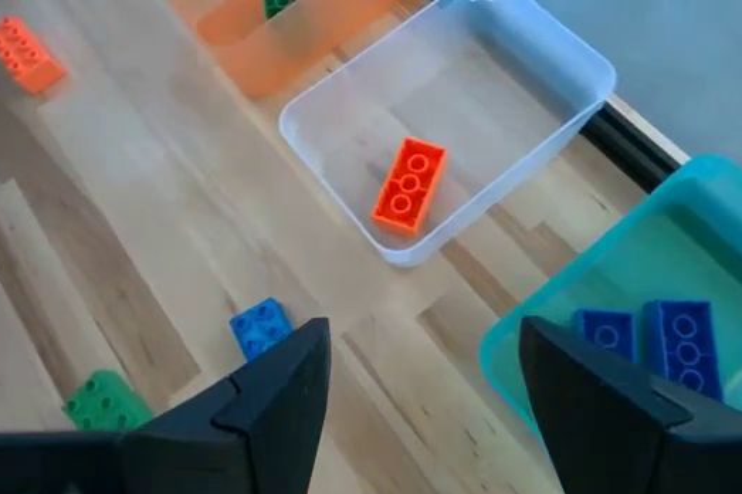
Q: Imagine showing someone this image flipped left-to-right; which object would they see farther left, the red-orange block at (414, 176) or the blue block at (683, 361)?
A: The blue block
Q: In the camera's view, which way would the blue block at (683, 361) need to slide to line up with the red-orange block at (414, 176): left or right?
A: Left
